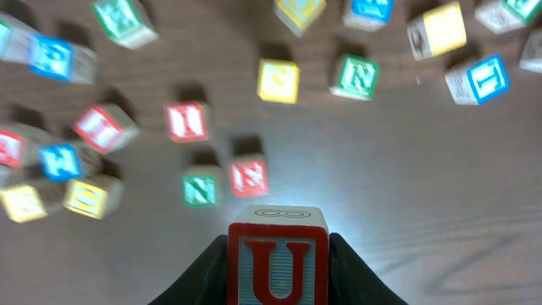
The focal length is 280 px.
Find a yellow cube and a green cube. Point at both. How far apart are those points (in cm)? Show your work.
Yellow cube: at (279, 71), depth: about 22.7 cm
Green cube: at (358, 71), depth: about 22.8 cm
Offset across the image: about 6.5 cm
Depth offset = 22.8 - 22.7 = 0.1 cm
Total distance = sqrt(offset across the image^2 + depth offset^2) = sqrt(6.5^2 + 0.1^2) = 6.5 cm
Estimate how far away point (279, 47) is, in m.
0.25
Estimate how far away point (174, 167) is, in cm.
27.2
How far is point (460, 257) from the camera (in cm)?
29.6
